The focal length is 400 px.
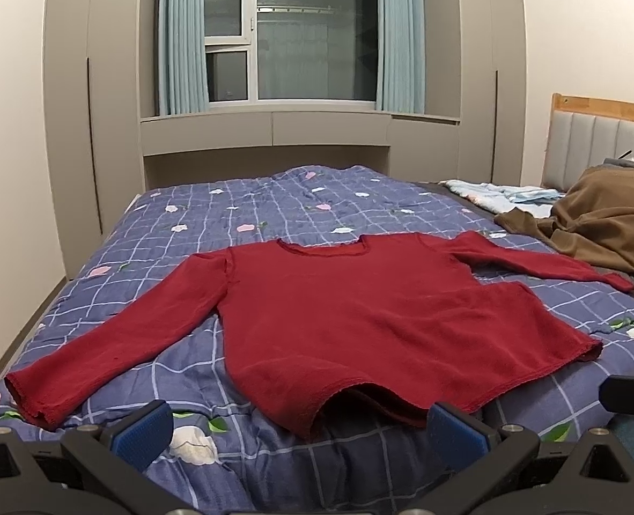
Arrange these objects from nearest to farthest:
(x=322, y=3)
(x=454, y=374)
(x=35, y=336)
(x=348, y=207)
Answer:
1. (x=454, y=374)
2. (x=35, y=336)
3. (x=348, y=207)
4. (x=322, y=3)

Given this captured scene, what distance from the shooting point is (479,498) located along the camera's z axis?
0.061m

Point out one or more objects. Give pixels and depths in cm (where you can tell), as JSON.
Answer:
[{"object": "dark red long-sleeved sweater", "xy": [367, 317], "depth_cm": 46.4}, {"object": "bed cover", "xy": [275, 210], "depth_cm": 108.6}, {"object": "padded headboard", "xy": [629, 135]}, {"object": "light blue cloth", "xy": [506, 194], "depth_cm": 146.9}, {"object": "brown garment", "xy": [619, 221], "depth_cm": 81.4}]

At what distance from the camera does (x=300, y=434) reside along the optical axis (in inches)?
11.02

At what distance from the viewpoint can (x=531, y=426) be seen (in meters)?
0.289

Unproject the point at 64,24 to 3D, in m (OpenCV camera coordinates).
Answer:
(-1.297, -1.297, 1.529)

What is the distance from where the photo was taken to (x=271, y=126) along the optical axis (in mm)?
2020

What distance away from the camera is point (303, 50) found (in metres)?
2.615

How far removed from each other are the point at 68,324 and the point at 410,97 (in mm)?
2626

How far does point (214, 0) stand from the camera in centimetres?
226.3

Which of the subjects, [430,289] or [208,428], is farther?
[430,289]

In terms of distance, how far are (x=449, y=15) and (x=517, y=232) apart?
2007 millimetres

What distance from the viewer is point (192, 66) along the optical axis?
2.183 meters

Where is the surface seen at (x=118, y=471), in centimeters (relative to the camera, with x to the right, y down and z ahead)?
(-4.1, 4.3, 6.5)

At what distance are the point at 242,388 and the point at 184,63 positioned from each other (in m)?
2.378

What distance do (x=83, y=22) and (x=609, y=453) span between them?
236.8 centimetres

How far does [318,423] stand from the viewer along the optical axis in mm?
301

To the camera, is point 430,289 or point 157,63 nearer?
point 430,289
